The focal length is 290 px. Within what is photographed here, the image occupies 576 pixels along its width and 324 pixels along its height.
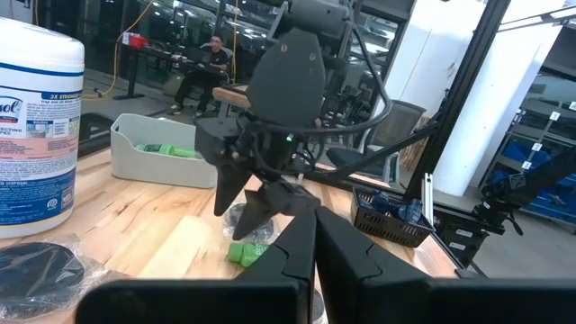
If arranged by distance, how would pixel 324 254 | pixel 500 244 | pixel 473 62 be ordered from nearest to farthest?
pixel 324 254, pixel 473 62, pixel 500 244

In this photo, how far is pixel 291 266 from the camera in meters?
0.06

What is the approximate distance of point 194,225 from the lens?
17.01 inches

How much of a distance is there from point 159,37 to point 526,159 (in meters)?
4.96

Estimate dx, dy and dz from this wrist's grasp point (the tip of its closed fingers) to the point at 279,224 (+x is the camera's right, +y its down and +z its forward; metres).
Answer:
(-0.028, 0.085, 0.400)

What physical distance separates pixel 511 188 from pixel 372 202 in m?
0.45

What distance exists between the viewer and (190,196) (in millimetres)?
505

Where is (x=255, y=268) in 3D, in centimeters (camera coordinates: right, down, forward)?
(-0.7, 2.2, 6.2)

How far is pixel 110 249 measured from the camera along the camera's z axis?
33.5 cm

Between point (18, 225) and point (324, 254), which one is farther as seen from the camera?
point (18, 225)

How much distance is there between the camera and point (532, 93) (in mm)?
3531

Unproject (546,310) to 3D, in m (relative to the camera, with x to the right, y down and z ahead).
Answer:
(0.032, 0.018, 0.036)

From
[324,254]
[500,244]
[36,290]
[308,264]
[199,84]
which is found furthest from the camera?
[199,84]

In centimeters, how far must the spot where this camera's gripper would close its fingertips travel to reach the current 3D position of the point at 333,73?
21.2

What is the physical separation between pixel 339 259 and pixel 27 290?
0.30m

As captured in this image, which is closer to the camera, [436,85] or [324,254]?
[324,254]

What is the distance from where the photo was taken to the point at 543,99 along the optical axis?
3.53 meters

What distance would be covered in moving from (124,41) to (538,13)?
477.6 cm

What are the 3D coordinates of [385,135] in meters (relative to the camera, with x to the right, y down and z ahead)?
(0.888, -0.275, 2.702)

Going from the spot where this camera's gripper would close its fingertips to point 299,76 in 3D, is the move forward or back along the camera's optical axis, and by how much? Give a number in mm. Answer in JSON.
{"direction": "forward", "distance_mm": 126}

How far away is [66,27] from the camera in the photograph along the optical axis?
3.84m

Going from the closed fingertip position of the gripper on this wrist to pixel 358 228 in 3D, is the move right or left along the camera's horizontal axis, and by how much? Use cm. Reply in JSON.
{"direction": "right", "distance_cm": 12.4}

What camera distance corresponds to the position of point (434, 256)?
0.56m

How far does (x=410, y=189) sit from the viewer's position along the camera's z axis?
782 millimetres

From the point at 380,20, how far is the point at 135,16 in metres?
3.17

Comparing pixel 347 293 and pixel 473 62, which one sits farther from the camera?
pixel 473 62

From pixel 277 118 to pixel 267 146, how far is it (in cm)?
6.9
